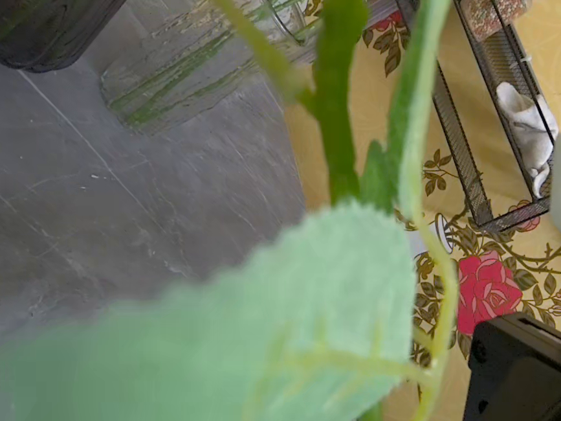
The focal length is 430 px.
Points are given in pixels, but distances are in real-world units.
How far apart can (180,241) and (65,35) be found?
195 mm

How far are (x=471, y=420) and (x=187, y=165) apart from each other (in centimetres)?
44.9

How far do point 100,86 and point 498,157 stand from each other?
54.4 centimetres

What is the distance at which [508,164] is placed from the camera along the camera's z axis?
629 mm

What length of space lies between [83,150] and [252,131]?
0.297 metres

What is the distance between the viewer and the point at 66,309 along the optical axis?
36.0 cm

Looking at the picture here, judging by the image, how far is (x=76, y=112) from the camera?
43.9 cm

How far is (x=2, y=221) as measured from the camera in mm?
352

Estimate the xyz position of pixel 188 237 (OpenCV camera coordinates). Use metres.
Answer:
(-0.091, 0.027, 0.493)

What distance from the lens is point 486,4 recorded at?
0.574m

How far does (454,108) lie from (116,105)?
49.6 cm

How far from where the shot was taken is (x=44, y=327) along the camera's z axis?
1.126ft

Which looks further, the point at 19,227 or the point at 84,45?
the point at 84,45

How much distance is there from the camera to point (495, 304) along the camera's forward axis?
0.614 metres

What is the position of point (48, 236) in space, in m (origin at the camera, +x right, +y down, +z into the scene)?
(-0.169, 0.019, 0.372)

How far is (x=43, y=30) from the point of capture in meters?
0.380

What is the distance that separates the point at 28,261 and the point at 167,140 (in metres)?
0.208

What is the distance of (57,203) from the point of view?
1.280 feet

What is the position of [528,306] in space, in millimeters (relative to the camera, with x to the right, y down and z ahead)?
(372, 135, 587)
